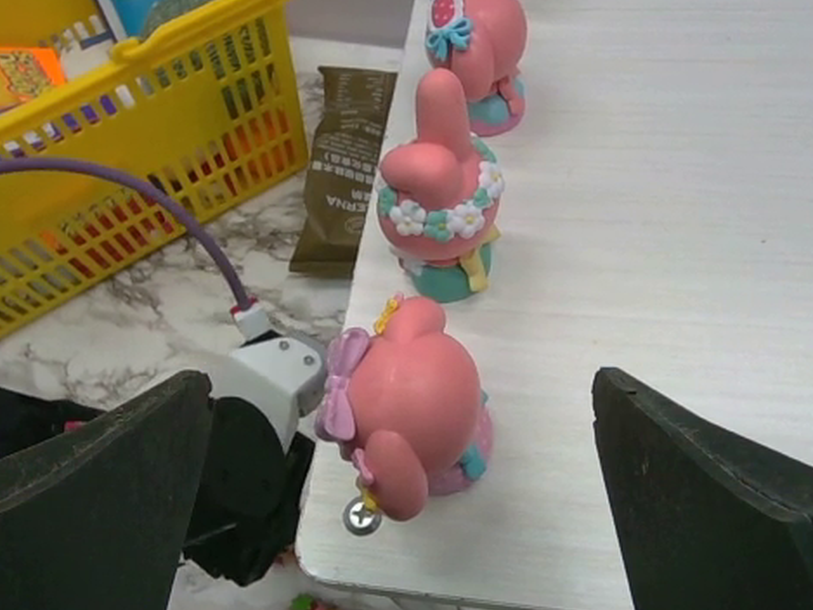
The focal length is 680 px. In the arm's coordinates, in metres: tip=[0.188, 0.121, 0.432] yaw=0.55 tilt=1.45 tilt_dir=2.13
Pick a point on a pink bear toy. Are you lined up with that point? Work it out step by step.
Pink bear toy: pixel (404, 413)
Going straight down, the gripper lands at: (411, 426)
Gap right in the picture ≈ -0.002 m
Gap up in the picture ≈ 0.002 m
Picture right, in the arm's axes = (cos(yaw), sin(yaw)) = (cos(0.55), sin(0.55)) = (0.853, 0.523)
Picture up, in the arm's axes = (-sin(yaw), cos(yaw)) = (-0.523, 0.853)
Move = gap right · picture right + gap up · picture up = -0.002 · (0.853, 0.523) + 0.002 · (-0.523, 0.853) = (-0.003, 0.001) m
New position = tip + move = (0.188, 0.121) + (-0.003, 0.001) = (0.185, 0.122) m
Distance to move = √((-0.003)² + 0.001²) = 0.003 m
Lined up (within 0.02 m)? 0.003 < 0.02, so yes
